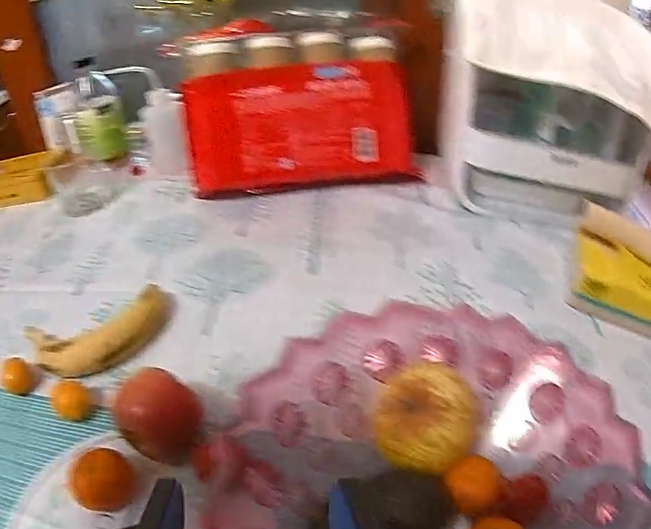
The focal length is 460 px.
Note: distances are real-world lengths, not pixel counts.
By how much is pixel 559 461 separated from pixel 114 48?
83.0cm

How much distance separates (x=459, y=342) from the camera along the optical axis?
1.057ft

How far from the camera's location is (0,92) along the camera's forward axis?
1.46 m

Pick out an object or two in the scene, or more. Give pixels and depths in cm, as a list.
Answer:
- pink tray (607, 515): 21.9 cm

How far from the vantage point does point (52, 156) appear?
0.66 m

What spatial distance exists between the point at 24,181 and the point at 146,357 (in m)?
0.46

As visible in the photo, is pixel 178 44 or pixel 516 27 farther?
pixel 178 44

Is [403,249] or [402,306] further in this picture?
[403,249]

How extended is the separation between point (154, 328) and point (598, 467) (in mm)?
381

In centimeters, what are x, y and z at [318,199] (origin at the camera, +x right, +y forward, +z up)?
(-0.8, 58.0, 8.3)

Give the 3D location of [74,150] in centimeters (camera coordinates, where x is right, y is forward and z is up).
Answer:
(-41.2, 68.5, 21.5)

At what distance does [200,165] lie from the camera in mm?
558

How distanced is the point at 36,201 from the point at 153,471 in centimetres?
54.9

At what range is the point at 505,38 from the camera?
0.41 metres

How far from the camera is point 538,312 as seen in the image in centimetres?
42.6

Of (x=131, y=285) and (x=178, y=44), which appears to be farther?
(x=178, y=44)

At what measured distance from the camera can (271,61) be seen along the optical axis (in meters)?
0.53

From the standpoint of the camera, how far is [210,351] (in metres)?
0.38
